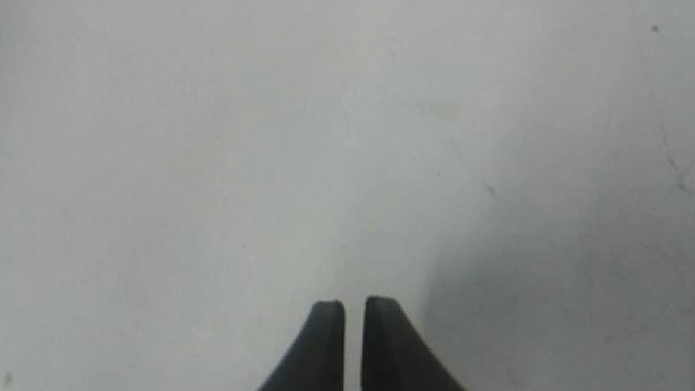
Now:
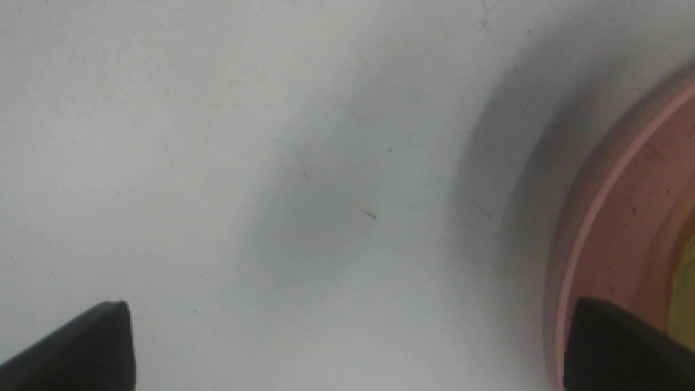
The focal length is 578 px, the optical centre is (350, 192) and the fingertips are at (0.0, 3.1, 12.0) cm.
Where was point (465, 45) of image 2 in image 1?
[667, 213]
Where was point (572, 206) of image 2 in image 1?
out of view
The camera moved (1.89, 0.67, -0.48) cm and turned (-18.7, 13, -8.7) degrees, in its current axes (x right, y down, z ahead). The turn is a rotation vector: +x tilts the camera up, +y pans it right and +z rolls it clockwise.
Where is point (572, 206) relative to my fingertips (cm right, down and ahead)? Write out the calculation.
In image 1: out of view, so can't triangulate
Depth by eye: about 21.9 cm
Right of the camera = (x - centre x) * depth / focal length = (572 - 350) * 21.9 / 578 = 8.4 cm
Down from the camera = (y - centre y) * depth / focal length = (206 - 192) * 21.9 / 578 = 0.5 cm
Offset = (right, down, depth) - fingertips = (8.4, 0.5, 21.9) - (0.0, 3.1, 12.0) = (8.4, -2.6, 9.9) cm
Between the fingers? no
